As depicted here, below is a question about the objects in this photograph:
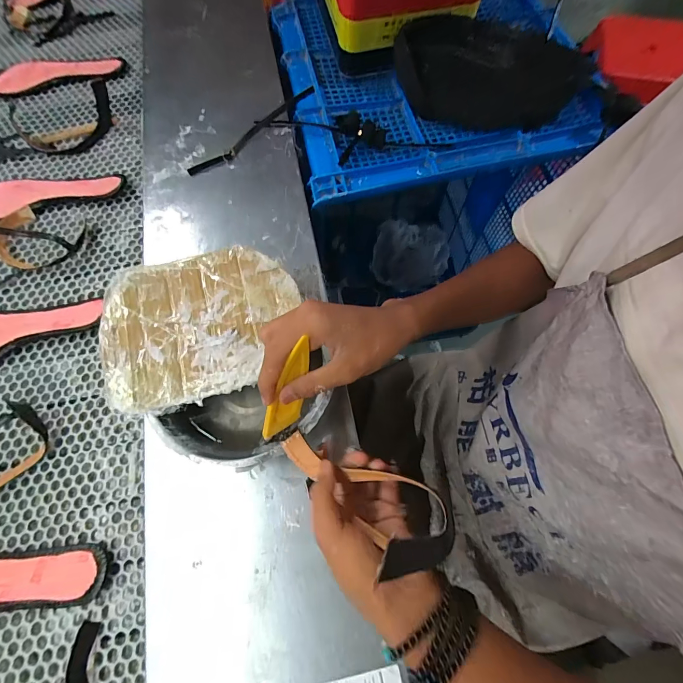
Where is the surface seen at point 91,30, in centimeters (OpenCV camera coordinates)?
(-51.4, -64.0, 71.4)

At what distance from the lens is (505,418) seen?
33.7 cm

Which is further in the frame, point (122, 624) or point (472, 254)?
point (472, 254)

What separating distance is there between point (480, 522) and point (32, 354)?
61.8cm

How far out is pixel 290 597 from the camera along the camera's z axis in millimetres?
340

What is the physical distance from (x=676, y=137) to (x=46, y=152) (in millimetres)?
836

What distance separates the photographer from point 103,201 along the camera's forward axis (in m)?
0.556

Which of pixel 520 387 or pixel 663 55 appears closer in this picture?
pixel 520 387

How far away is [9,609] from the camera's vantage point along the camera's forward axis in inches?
14.56

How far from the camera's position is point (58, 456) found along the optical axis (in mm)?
429

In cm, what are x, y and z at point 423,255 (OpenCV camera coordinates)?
(32.5, -34.1, 137.1)

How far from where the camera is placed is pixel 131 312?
385mm

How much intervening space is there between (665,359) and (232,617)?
0.418 meters

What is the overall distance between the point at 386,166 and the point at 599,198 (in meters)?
0.335

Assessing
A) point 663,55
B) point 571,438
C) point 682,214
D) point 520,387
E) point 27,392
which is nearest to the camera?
point 682,214

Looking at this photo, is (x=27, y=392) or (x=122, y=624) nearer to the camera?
(x=122, y=624)

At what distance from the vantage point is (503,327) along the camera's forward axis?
43.9 centimetres

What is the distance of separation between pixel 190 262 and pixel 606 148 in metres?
0.419

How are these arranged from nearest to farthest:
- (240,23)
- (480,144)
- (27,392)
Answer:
(27,392)
(480,144)
(240,23)

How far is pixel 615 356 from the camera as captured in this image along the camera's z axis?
0.223 metres

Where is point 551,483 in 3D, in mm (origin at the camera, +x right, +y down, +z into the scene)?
(177, 119, 292)

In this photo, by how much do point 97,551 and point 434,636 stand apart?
0.369 metres

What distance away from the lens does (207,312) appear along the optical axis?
1.275 feet
